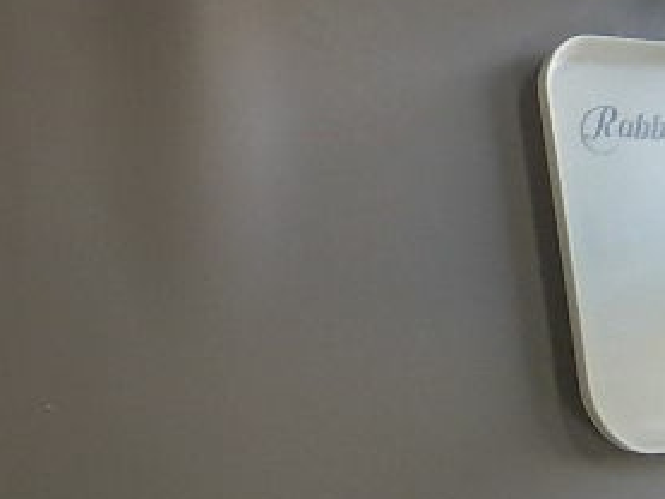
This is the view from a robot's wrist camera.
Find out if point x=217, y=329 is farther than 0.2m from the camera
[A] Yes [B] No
A
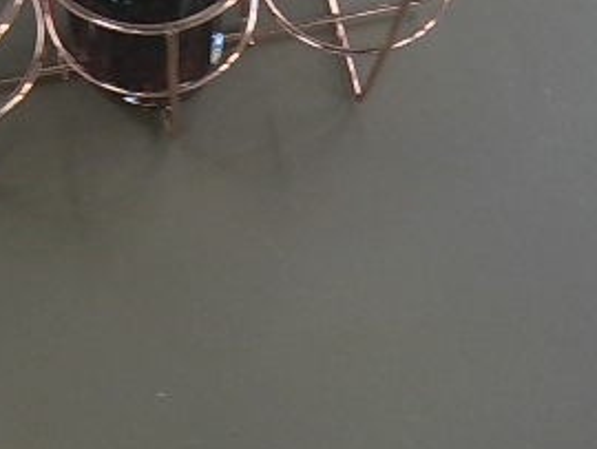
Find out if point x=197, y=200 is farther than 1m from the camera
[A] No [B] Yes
A
